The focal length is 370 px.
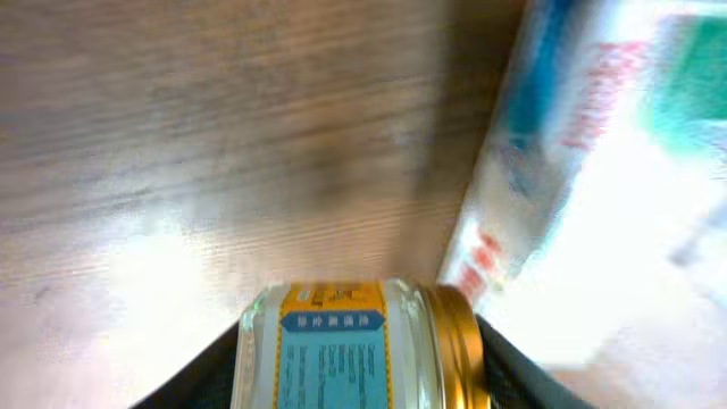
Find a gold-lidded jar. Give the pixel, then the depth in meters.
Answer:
[358,348], 0.066 meters

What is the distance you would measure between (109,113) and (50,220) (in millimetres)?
42

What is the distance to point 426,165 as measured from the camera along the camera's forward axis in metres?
0.107

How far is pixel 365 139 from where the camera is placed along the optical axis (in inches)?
3.94

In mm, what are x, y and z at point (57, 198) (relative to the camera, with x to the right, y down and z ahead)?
(-85, -2, 101)

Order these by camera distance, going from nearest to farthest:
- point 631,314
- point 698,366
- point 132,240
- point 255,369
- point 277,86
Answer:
point 255,369
point 277,86
point 132,240
point 631,314
point 698,366

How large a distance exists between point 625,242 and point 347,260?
10.4 centimetres

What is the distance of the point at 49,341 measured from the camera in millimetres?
135

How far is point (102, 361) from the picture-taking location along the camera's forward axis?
0.145 metres

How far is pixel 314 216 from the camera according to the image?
0.114 m

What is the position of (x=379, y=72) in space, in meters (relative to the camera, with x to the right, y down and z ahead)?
(0.003, -0.032, 0.090)

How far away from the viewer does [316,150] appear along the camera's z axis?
0.330 feet

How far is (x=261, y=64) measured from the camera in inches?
3.38

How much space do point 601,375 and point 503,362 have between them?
181mm

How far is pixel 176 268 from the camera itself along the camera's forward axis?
0.120 metres

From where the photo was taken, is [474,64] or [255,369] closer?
[255,369]

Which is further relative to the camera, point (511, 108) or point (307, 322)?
point (511, 108)

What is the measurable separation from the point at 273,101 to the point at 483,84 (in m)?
0.053
